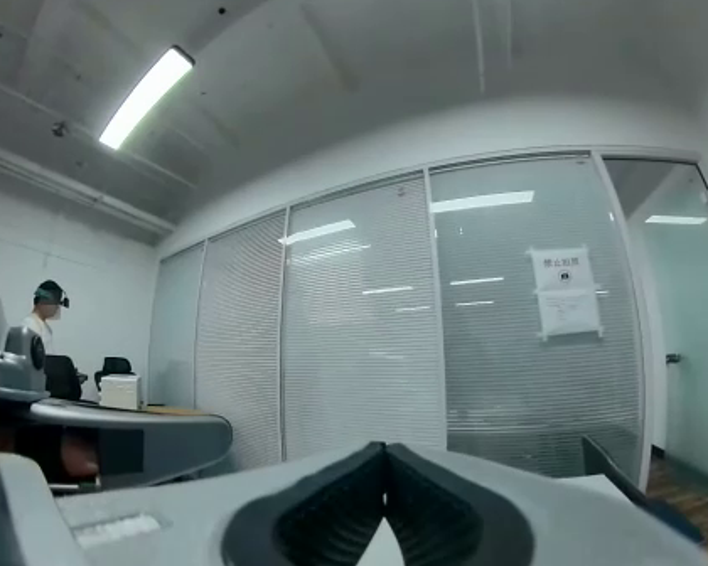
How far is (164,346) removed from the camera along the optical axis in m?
2.56

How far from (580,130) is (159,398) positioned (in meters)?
4.66

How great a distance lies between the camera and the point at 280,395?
1710 millimetres

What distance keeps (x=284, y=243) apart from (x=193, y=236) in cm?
150.4

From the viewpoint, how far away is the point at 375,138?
1990mm

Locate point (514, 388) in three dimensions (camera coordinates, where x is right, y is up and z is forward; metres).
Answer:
(0.846, -0.542, 1.116)

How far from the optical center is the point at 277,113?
2593 mm

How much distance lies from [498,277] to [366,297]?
805 millimetres

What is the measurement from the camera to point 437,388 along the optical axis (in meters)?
1.29

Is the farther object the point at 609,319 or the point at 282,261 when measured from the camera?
the point at 282,261

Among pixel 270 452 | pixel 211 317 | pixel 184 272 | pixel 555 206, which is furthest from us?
pixel 184 272

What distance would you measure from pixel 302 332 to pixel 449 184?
141.9 cm

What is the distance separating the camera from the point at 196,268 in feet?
8.44

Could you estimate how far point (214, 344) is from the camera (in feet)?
7.05

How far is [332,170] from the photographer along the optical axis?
2072 millimetres

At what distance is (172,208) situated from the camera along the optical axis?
3.28m

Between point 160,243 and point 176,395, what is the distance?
2.09 m

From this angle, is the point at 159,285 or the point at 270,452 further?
the point at 159,285

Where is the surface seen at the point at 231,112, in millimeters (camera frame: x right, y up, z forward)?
(-1364, 1906, 2511)

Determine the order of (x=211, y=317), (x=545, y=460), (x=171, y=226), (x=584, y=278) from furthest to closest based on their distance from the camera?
1. (x=171, y=226)
2. (x=211, y=317)
3. (x=584, y=278)
4. (x=545, y=460)

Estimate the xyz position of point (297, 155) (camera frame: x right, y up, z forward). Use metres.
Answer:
(-0.541, 1.204, 2.332)

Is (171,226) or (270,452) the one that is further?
(171,226)

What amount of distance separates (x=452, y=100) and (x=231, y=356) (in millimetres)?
2777
